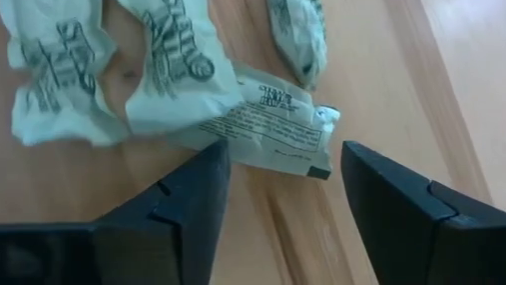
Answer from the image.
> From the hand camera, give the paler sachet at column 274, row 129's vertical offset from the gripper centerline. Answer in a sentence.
The up/down offset of the paler sachet at column 274, row 129 from the tool axis, in the gripper frame, is 1.1 centimeters up.
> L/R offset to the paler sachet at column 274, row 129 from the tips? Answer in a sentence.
Measured left/right from the fingertips, the paler sachet at column 274, row 129 sits 0.6 centimeters to the left.
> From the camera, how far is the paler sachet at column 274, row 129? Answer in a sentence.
The distance from the camera to the paler sachet at column 274, row 129 is 10.4 centimeters.
